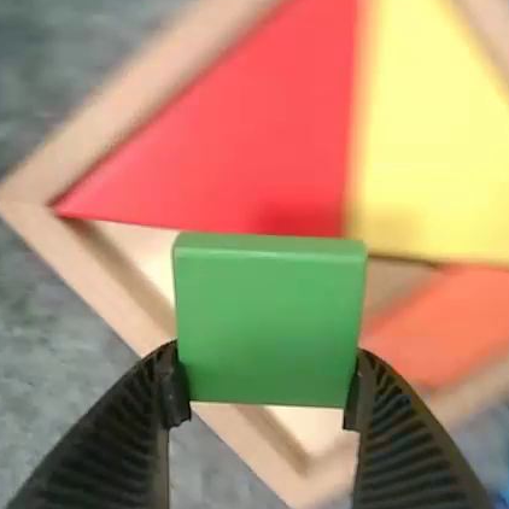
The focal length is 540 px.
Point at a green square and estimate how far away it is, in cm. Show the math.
Pixel: (269, 305)
Opposite edges: (176, 316), (359, 323)
Apparent span = sqrt((359 - 176)^2 + (323 - 316)^2) = 183 px
Physical span ≈ 3.8 cm
Distance from the camera = focal length * physical span / apparent span = 540 * 3.8 / 183 = 11.2 cm
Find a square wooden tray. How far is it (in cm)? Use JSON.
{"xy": [116, 265], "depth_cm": 14.6}
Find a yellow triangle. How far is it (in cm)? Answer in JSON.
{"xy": [457, 182], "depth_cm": 13.8}
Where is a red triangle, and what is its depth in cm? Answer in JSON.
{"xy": [243, 154], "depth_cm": 13.5}
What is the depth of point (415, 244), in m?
0.14
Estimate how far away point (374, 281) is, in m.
0.15
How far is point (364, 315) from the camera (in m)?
0.15
